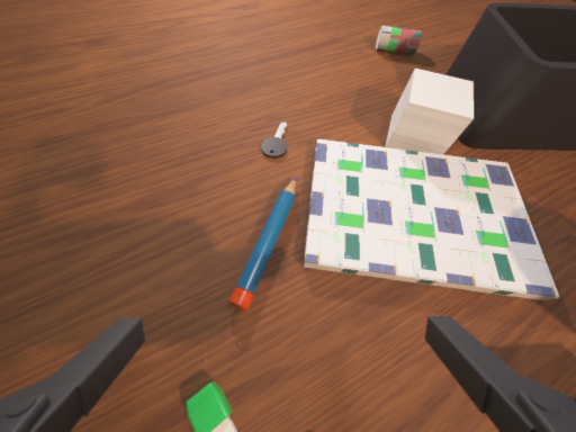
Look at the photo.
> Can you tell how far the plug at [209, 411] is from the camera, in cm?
13.3 centimetres.
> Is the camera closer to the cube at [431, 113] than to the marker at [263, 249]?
No.
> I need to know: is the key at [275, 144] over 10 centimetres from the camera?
Yes.
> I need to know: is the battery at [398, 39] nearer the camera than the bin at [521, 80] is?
No.
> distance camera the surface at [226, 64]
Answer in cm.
30.6 centimetres.
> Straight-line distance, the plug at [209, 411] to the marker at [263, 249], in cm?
9.6 centimetres.
